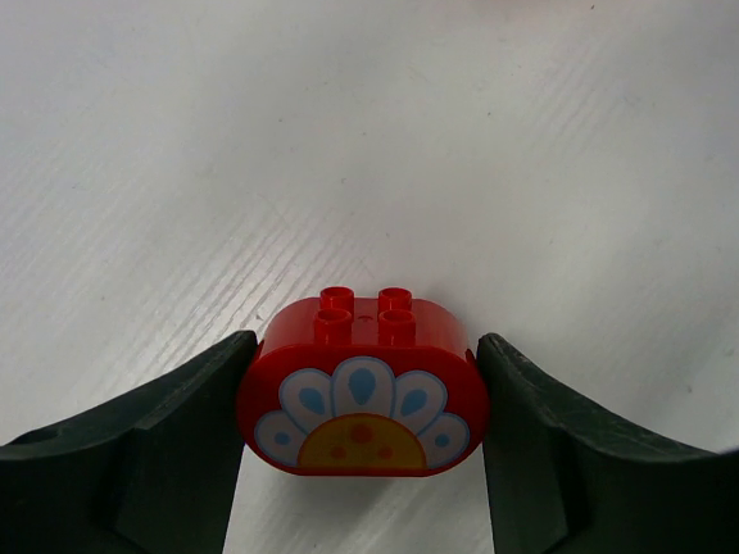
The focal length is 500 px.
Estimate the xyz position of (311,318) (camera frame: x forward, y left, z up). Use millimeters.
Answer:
(128, 15, -11)

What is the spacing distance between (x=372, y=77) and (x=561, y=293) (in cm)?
9.7

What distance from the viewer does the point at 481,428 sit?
0.119m

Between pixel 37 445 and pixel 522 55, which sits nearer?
pixel 37 445

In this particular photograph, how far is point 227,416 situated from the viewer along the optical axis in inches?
4.77

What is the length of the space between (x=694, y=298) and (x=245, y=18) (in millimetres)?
181

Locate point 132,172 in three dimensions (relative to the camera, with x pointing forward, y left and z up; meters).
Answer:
(0.180, 0.084, 0.037)

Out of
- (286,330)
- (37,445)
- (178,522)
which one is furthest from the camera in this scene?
(286,330)

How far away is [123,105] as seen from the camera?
18.4 centimetres

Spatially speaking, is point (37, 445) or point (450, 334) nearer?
point (37, 445)

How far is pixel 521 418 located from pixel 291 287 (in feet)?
0.315

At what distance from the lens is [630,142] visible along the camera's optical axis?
0.535 ft

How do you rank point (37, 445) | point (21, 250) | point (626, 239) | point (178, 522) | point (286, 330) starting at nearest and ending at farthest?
point (37, 445) → point (178, 522) → point (286, 330) → point (626, 239) → point (21, 250)

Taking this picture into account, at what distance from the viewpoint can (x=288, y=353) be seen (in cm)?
11.3

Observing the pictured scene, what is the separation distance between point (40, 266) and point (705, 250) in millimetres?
226

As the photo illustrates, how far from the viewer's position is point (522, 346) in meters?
0.159

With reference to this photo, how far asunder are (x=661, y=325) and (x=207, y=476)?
0.139 m

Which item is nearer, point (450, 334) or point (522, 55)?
point (450, 334)

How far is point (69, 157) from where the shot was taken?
0.184 meters

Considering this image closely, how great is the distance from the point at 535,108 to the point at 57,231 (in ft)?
0.568

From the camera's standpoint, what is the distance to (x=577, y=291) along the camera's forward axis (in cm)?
15.9

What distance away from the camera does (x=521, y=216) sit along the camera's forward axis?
0.538 feet

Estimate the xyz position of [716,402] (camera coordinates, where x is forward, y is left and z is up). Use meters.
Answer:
(0.151, -0.108, -0.039)
